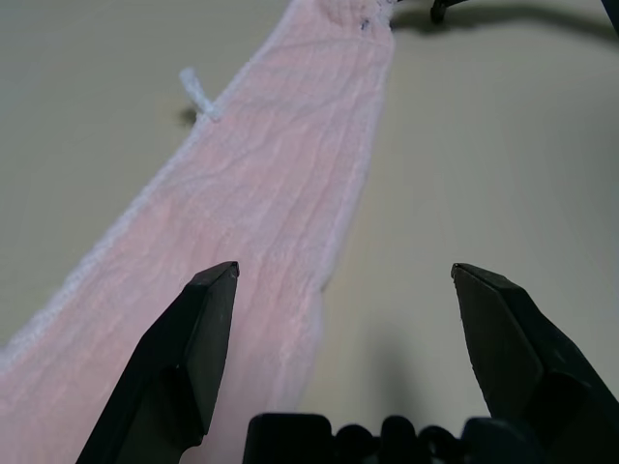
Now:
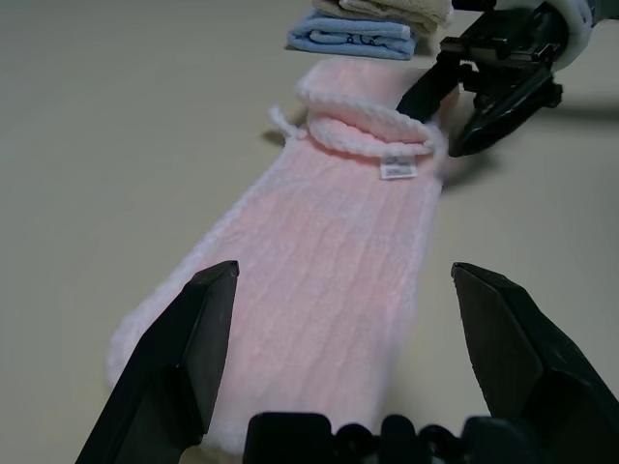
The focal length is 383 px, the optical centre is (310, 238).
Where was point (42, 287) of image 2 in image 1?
out of view
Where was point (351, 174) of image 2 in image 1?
[264, 164]
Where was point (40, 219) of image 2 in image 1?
out of view
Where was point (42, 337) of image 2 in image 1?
out of view
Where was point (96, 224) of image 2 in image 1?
out of view
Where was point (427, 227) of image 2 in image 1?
[345, 224]
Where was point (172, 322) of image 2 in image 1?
on the gripper
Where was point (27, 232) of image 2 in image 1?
out of view
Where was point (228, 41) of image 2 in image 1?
out of view
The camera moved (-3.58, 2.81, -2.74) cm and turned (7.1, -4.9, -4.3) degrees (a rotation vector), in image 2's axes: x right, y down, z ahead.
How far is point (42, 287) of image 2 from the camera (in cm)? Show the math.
Same point in image 1: out of view, so can't triangulate
Depth: about 21.5 cm
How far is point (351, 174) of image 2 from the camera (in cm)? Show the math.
Same point in image 1: (264, 164)
Lens distortion: small
With the camera's turn undone = (264, 164) rotated by (-7.1, 4.9, 4.3) degrees = (301, 211)
Disparity in x = 301 - 351 = -50 px
Pixels from centre = 301 - 310 = -9 px
Depth = (focal length * move right - pixels from centre * move ahead) / disparity = (383 * (-3.58) - (-9) * (-2.74)) / (-50) = (-1371.14 - 24.66) / (-50) = -1395.8 / (-50) = 27.9 cm
